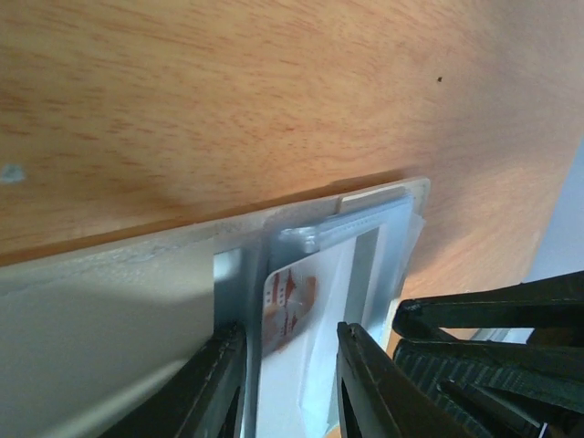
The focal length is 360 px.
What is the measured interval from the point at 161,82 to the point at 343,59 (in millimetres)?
52

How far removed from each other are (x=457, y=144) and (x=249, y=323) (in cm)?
13.5

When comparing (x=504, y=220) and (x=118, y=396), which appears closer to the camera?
(x=118, y=396)

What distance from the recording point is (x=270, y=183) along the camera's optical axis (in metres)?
0.090

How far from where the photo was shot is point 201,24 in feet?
0.211

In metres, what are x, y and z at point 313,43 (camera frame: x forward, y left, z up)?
(0.085, -0.006, 0.041)

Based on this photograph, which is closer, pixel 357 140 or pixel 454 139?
pixel 357 140

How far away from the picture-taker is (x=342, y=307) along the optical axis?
0.115 meters

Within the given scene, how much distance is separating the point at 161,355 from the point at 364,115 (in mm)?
86

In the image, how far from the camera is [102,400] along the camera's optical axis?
0.232 feet

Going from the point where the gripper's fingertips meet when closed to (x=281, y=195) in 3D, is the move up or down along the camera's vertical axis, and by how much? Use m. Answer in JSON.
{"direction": "up", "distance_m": 0.039}

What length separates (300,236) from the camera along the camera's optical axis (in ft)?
0.301

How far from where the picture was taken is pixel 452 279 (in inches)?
9.63

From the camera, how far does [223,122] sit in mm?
74

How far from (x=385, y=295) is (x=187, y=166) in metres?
0.097

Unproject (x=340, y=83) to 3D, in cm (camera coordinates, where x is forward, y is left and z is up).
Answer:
(9.7, -1.4, 3.6)

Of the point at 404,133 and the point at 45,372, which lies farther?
the point at 404,133

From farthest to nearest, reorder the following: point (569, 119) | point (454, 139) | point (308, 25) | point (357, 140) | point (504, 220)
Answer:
point (569, 119) → point (504, 220) → point (454, 139) → point (357, 140) → point (308, 25)

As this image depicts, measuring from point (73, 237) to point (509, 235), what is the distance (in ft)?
1.247

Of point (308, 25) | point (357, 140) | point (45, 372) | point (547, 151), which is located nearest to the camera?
point (45, 372)

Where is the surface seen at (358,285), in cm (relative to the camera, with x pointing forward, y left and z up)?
(11.8, -2.3, -2.3)

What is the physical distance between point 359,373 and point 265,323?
26 mm

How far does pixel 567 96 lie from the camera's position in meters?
0.323

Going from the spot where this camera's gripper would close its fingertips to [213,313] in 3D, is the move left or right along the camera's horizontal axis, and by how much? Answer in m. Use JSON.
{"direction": "left", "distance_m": 0.019}

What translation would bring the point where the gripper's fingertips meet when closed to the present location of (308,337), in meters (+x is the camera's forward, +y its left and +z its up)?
(0.010, -0.005, -0.002)

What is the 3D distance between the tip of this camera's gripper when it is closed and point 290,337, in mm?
3

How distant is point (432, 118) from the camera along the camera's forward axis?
0.144 metres
